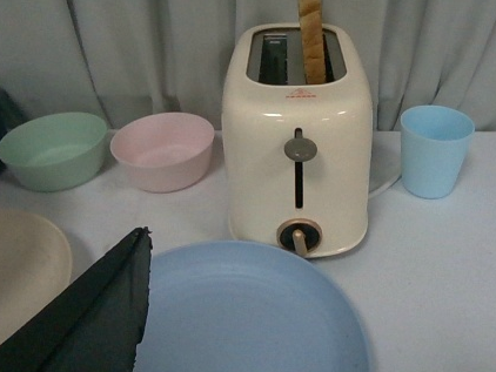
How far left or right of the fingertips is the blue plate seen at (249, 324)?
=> Left by 0.037 metres.
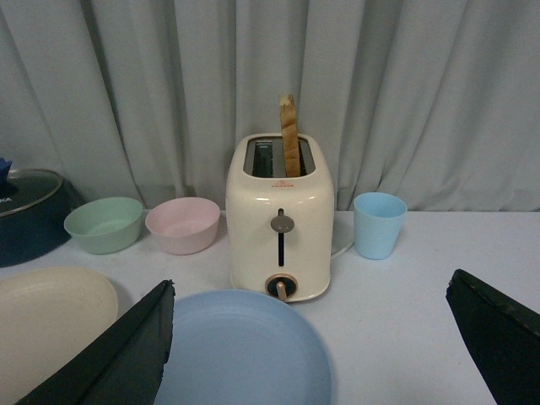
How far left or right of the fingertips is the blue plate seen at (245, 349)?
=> Left by 0.037 metres.
